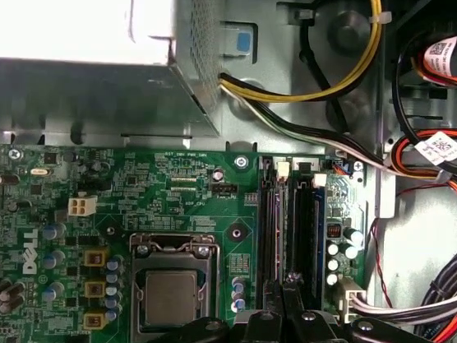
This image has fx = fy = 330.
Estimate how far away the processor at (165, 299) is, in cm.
19.4
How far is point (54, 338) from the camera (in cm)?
19.2
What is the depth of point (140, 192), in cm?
19.6
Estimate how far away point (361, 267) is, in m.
0.203
